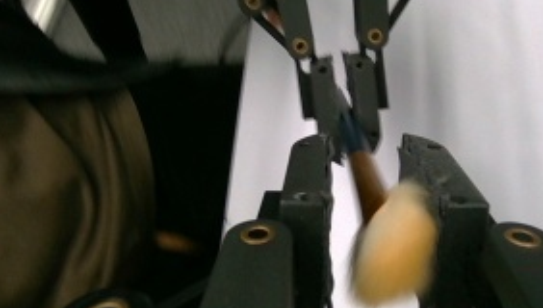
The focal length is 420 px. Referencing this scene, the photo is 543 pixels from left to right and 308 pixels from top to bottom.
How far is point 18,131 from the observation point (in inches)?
13.53

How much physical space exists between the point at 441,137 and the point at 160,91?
30.4 cm

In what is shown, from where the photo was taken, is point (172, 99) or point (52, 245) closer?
point (52, 245)

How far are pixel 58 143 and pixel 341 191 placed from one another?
236 millimetres

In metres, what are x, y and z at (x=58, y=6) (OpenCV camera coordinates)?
(-0.504, -0.354, 1.052)

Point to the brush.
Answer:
(393,247)

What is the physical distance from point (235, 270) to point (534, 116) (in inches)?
10.40

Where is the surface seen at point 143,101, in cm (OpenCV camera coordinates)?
(-12.8, -5.4, 44.2)

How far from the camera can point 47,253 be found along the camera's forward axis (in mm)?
330

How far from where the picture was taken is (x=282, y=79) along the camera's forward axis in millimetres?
299

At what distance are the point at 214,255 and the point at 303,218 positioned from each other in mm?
338

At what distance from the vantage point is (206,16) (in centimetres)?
108.8

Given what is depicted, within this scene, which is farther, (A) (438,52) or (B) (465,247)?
(A) (438,52)

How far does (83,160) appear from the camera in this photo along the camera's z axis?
374mm

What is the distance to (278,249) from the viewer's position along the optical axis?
6.6 cm

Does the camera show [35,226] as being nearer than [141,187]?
Yes

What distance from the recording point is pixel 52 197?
1.111 ft

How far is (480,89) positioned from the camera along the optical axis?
26.9 cm
